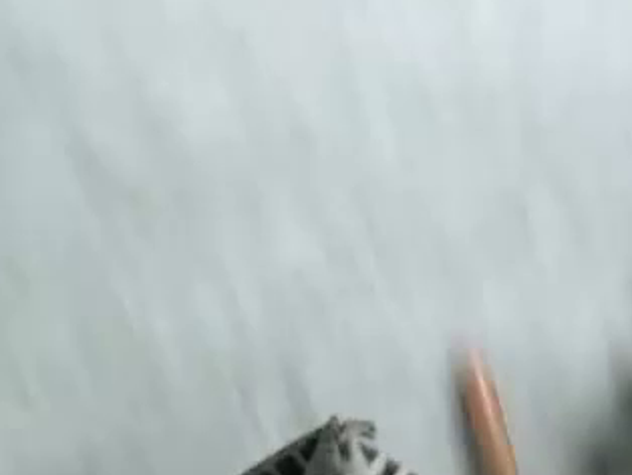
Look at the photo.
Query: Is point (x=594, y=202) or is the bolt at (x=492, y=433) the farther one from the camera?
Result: Point (x=594, y=202).
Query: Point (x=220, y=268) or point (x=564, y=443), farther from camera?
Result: Point (x=220, y=268).
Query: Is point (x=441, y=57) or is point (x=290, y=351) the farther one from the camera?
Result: Point (x=441, y=57).
